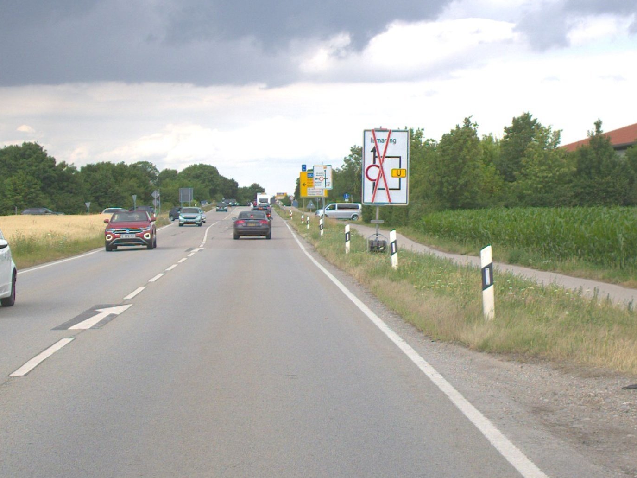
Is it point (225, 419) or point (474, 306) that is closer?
point (225, 419)

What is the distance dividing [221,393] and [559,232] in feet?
126

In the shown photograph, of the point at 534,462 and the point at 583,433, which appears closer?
the point at 534,462

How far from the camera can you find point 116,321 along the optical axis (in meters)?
20.5

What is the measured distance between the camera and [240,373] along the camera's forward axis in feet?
47.3

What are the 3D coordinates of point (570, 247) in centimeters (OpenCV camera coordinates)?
(765, 26, 4833)

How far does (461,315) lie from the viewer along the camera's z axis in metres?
18.6

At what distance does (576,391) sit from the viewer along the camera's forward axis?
42.3ft

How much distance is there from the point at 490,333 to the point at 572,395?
4.24m

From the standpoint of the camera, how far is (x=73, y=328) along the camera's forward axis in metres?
19.8

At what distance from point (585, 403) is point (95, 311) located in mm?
11640

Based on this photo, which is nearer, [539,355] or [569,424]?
[569,424]

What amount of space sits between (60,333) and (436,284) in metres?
7.48

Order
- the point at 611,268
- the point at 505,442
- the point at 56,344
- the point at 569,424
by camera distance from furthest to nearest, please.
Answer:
the point at 611,268
the point at 56,344
the point at 569,424
the point at 505,442

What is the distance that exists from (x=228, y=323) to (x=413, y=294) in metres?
4.63

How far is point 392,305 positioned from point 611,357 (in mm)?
10106

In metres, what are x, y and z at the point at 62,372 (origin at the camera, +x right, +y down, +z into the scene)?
(-2.33, 1.20, 14.41)

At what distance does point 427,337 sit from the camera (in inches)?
726

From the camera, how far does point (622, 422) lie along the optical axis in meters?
11.2

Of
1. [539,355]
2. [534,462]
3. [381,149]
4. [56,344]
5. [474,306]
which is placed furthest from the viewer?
[381,149]

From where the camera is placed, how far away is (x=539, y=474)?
905 cm

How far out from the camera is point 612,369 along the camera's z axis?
13530 millimetres

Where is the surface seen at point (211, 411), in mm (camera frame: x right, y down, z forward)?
(-791, 1260, 11674)
